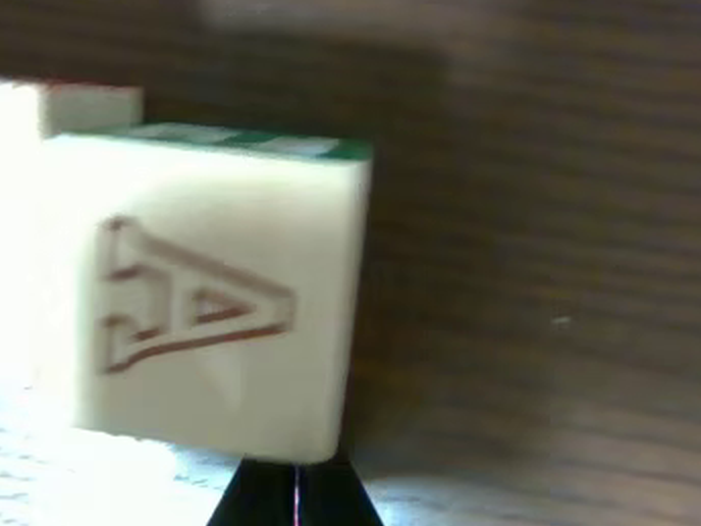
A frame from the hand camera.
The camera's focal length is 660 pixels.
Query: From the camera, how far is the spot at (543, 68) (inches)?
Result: About 3.4 inches from the camera.
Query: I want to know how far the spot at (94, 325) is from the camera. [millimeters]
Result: It's 65 millimeters away.
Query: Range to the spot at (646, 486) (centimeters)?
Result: That's 9.9 centimeters.
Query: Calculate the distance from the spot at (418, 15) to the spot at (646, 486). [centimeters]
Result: They're about 7.3 centimeters apart.
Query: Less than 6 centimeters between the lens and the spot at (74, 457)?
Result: No
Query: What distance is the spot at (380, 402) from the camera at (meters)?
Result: Around 0.097 meters.
